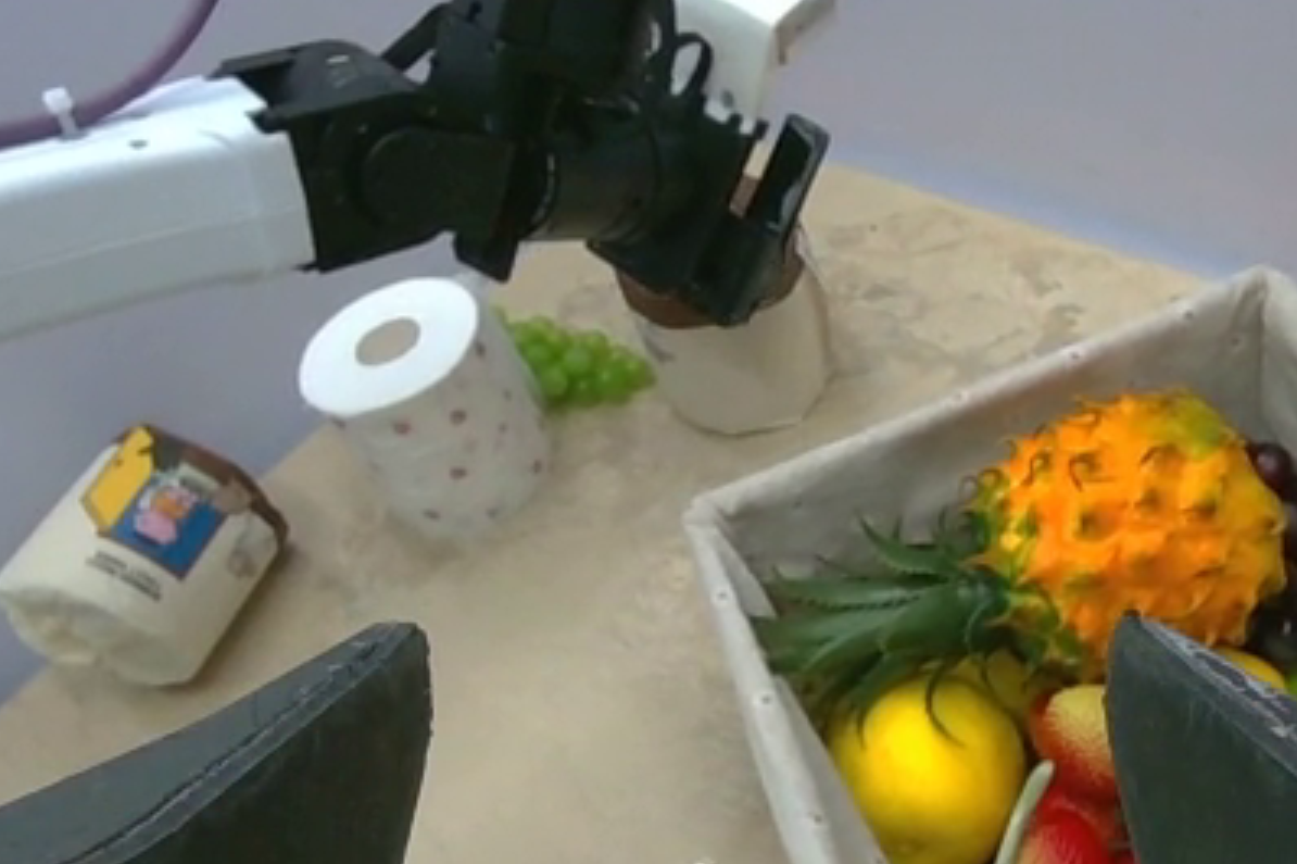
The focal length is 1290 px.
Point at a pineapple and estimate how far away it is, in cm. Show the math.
Pixel: (1129, 506)
Edge pixels: (761, 630), (1271, 493)
Apparent size = √((1271 - 761)² + (630 - 493)²) = 528 px
Physical size ≈ 18.2 cm
Distance from the camera = focal length × physical size / apparent size = 1290 × 18.2 / 528 = 44.5 cm
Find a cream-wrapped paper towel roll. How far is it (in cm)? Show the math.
Pixel: (412, 366)
Edge pixels: (358, 301), (517, 508)
Apparent size = √((517 - 358)² + (508 - 301)²) = 261 px
Physical size ≈ 15.0 cm
Distance from the camera = focal length × physical size / apparent size = 1290 × 15.0 / 261 = 74.1 cm
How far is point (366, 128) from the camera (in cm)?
42.2
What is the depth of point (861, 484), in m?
0.494
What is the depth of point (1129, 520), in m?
0.420
